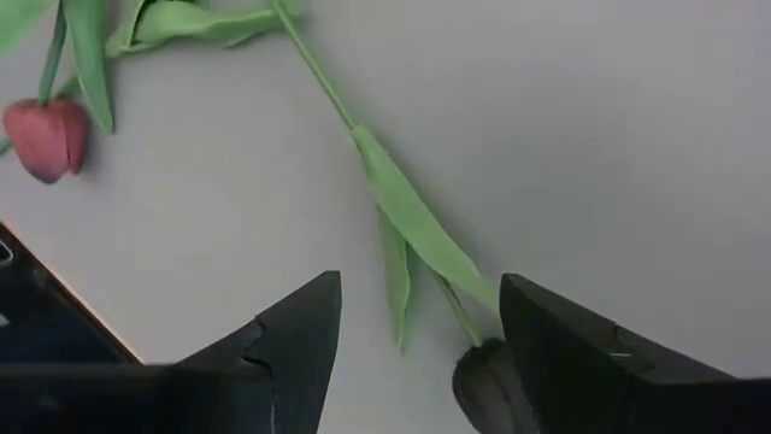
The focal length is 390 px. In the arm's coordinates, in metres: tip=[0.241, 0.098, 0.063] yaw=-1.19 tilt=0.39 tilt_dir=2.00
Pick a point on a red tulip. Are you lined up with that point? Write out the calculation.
Red tulip: pixel (46, 128)
Going straight down, the gripper lands at: (469, 214)
Gap right in the picture ≈ -0.219 m
Gap up in the picture ≈ 0.026 m
Picture right, in the arm's axes = (cos(yaw), sin(yaw)) = (cos(-1.19), sin(-1.19)) = (0.372, -0.928)
Picture up, in the arm's axes = (-sin(yaw), cos(yaw)) = (0.928, 0.372)
Move = gap right * picture right + gap up * picture up = -0.219 * (0.372, -0.928) + 0.026 * (0.928, 0.372) = (-0.057, 0.213) m
Target = tip + move = (0.241, 0.098) + (-0.057, 0.213) = (0.184, 0.311) m
Distance to move = sqrt((-0.057)^2 + 0.213^2) = 0.220 m
Lined up (within 0.02 m)? 0.220 >= 0.02, so no
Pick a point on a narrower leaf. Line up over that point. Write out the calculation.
Narrower leaf: pixel (392, 240)
Going straight down, the gripper lands at: (469, 214)
Gap right in the picture ≈ -0.034 m
Gap up in the picture ≈ -0.017 m
Picture right, in the arm's axes = (cos(yaw), sin(yaw)) = (cos(-1.19), sin(-1.19)) = (0.372, -0.928)
Picture up, in the arm's axes = (-sin(yaw), cos(yaw)) = (0.928, 0.372)
Move = gap right * picture right + gap up * picture up = -0.034 * (0.372, -0.928) + (-0.017) * (0.928, 0.372) = (-0.028, 0.025) m
Target = tip + move = (0.241, 0.098) + (-0.028, 0.025) = (0.213, 0.123) m
Distance to move = sqrt((-0.028)^2 + 0.025^2) = 0.038 m
Lined up already (within 0.02 m)? 0.038 >= 0.02, so no
